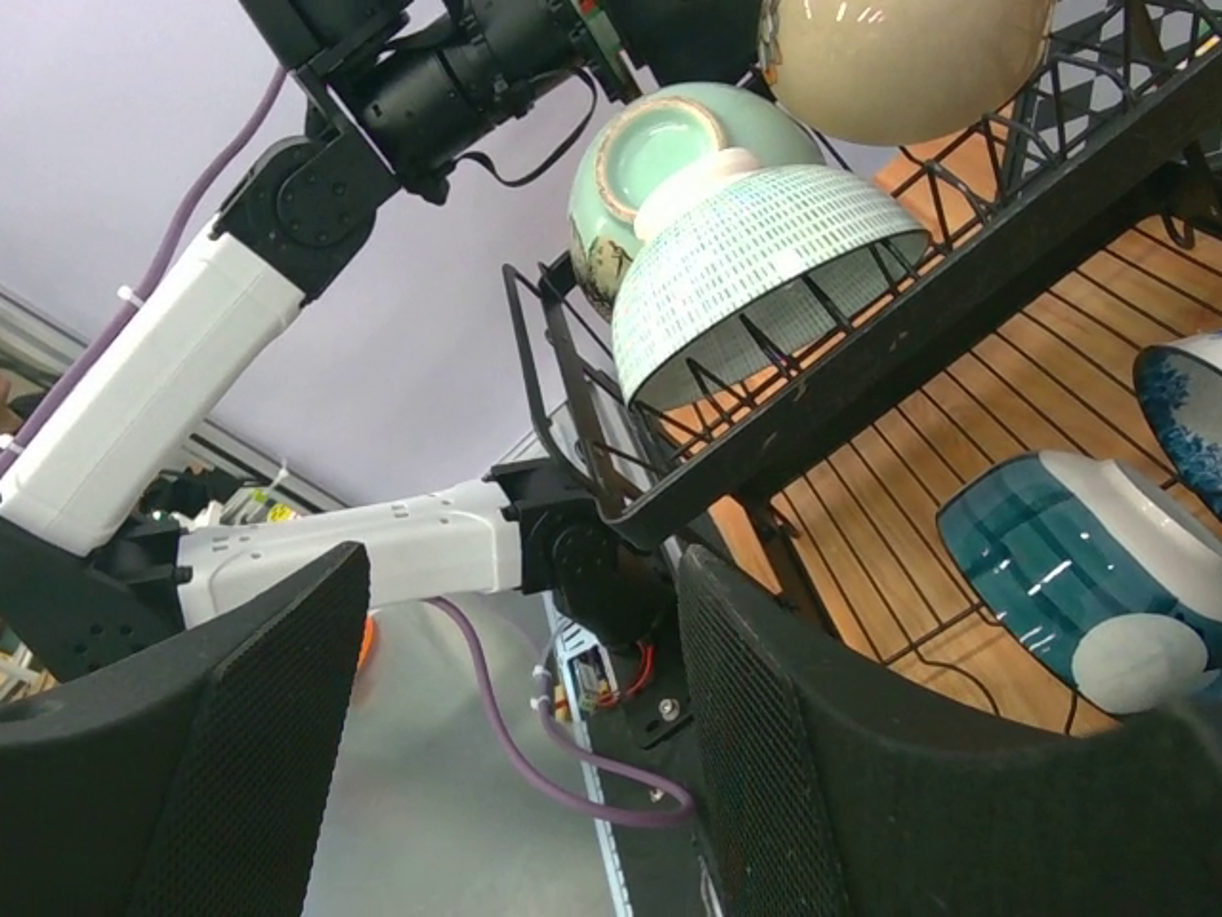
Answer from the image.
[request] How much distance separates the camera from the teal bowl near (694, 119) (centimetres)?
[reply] Roughly 31.7 centimetres
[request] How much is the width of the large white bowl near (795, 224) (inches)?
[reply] Roughly 2.2 inches
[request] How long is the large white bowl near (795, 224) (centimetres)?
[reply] Roughly 9.4 centimetres
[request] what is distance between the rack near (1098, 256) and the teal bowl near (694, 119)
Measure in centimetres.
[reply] Roughly 32.2 centimetres
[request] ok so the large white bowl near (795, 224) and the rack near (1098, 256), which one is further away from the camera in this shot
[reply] The rack
